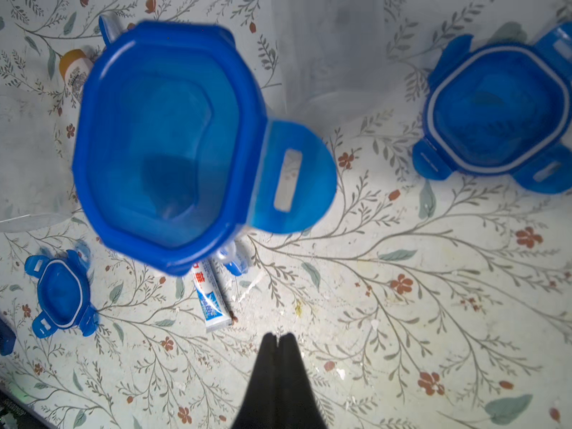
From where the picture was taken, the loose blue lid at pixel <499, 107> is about 17.9 cm away.
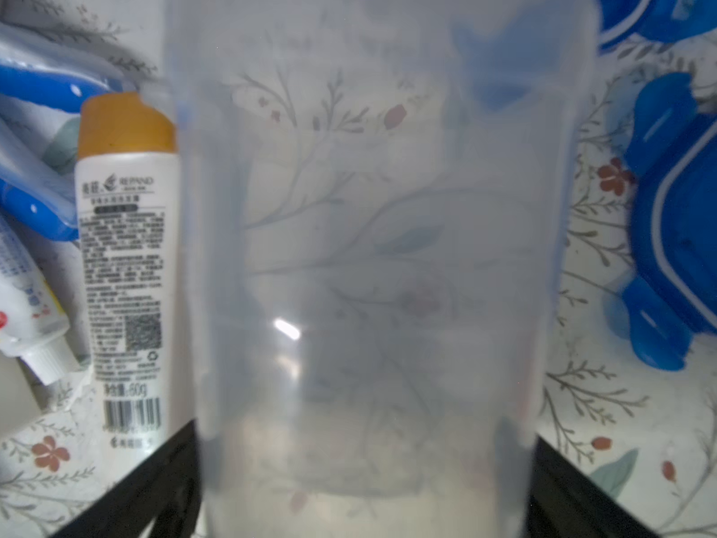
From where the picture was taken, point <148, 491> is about 6.9 cm away.
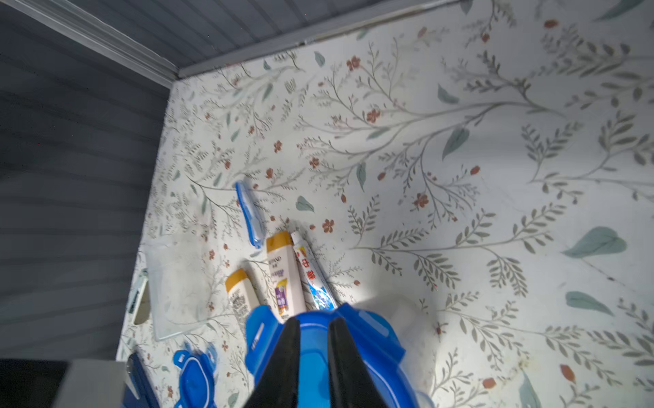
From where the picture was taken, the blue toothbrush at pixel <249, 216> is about 34.0 cm away.
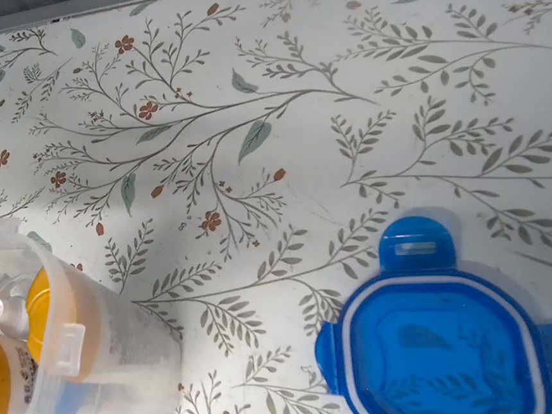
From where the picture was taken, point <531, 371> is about 23.3 cm away.
